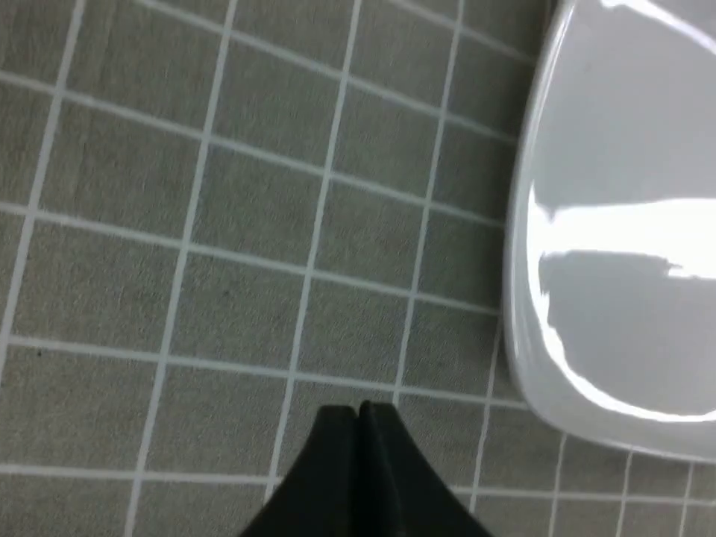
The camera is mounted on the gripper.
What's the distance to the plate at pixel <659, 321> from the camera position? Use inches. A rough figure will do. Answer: Its depth is about 13 in.
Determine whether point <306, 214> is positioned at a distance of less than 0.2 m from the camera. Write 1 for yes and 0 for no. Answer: 0
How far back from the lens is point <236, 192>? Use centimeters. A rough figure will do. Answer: About 22 cm.
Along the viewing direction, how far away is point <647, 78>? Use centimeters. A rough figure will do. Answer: I'd estimate 33 cm.
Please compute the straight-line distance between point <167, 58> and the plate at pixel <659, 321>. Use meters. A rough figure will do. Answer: Close to 0.25 m.
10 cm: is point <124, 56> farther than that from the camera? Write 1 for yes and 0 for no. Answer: 1
